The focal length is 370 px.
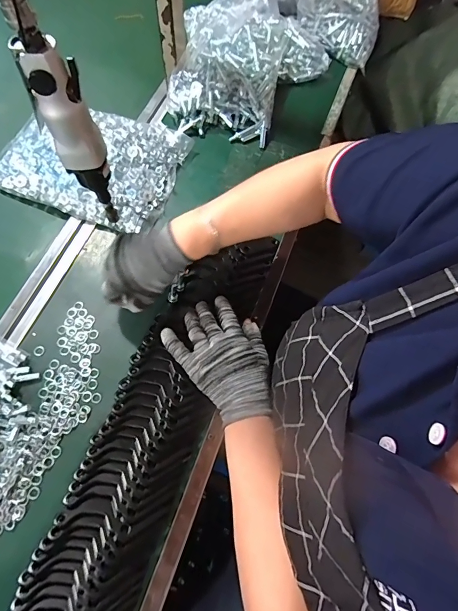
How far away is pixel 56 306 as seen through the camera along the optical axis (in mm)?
507

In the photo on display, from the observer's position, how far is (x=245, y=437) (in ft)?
1.38

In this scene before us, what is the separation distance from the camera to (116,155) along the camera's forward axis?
54.3cm

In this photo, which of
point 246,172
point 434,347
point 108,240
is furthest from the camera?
point 246,172

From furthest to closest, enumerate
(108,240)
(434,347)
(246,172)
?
1. (246,172)
2. (108,240)
3. (434,347)

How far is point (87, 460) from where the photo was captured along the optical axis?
42.0cm

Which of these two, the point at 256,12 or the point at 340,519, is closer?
the point at 340,519

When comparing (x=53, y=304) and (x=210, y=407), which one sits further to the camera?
(x=53, y=304)

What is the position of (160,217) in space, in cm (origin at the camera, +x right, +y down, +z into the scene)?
(-10.6, -13.8, 56.0)

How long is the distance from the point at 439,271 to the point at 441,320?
3.6cm

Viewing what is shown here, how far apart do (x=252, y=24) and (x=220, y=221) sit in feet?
1.47

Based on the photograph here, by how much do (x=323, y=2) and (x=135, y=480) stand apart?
85.9 centimetres

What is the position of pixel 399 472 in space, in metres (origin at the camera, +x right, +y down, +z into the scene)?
(0.099, 0.096, 0.220)

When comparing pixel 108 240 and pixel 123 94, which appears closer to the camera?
pixel 108 240

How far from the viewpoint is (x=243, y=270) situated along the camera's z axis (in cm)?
52.3

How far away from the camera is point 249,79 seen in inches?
23.51

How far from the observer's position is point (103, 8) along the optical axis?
0.74m

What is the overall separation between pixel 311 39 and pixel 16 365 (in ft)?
2.52

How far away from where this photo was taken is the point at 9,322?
0.49 meters

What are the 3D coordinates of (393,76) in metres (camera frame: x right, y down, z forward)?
(0.471, -0.660, 1.005)

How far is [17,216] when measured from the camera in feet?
1.82

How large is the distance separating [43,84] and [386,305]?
0.36m

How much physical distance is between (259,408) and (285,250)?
24.3 centimetres
